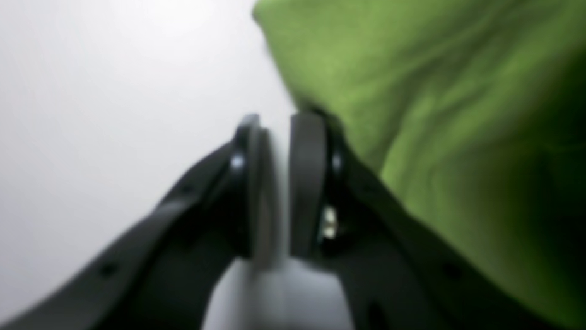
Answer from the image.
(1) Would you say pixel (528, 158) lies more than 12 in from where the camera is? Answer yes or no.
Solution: No.
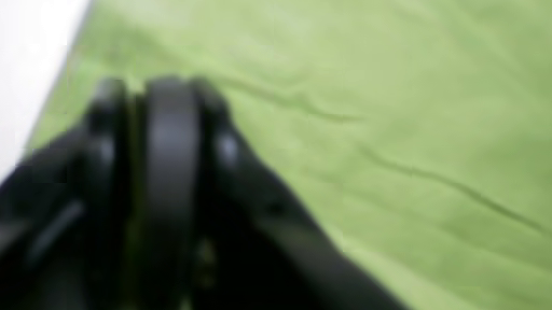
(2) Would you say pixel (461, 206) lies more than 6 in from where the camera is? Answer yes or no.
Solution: Yes.
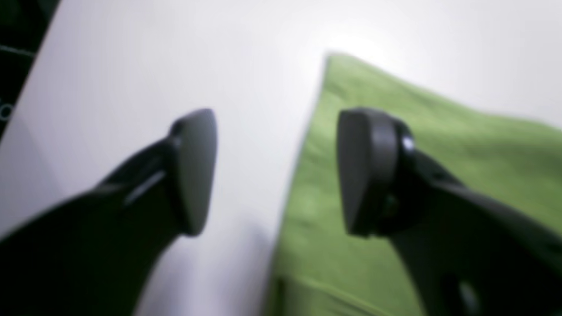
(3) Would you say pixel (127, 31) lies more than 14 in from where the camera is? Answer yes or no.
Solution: No.
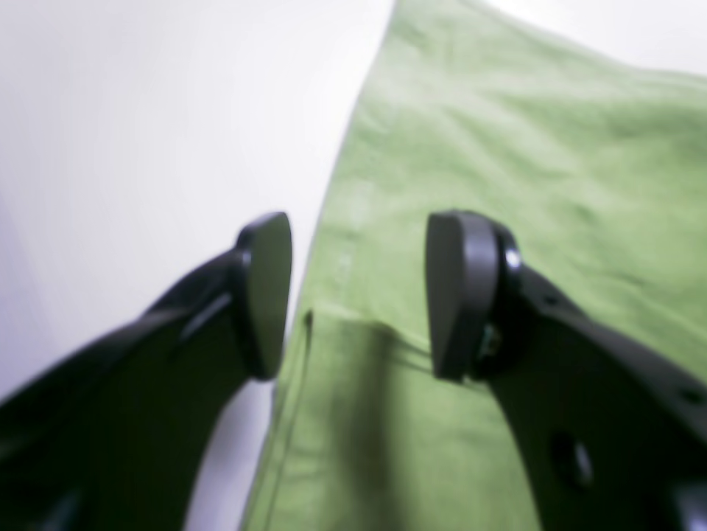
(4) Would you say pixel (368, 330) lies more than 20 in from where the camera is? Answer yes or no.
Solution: No.
